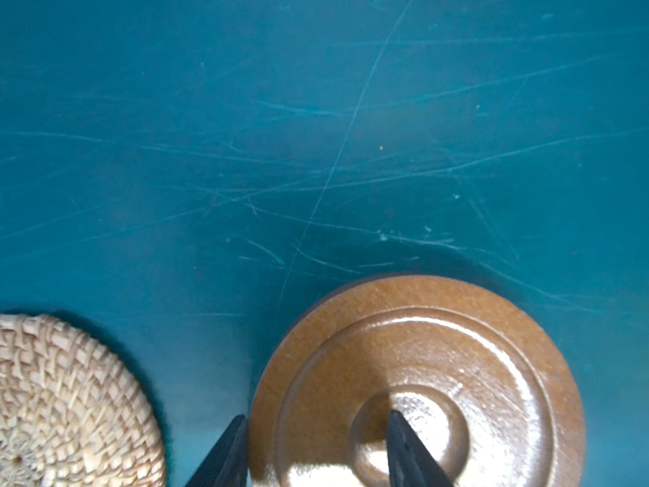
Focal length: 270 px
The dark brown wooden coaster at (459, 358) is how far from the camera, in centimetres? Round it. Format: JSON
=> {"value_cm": 8}
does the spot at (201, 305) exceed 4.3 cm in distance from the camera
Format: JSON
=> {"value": true}
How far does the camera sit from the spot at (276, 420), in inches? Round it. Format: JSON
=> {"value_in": 3}
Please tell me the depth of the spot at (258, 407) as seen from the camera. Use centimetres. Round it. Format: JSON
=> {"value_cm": 8}
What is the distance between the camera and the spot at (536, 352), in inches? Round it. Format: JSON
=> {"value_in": 3}
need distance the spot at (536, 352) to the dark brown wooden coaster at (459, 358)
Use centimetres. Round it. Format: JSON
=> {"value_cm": 2}
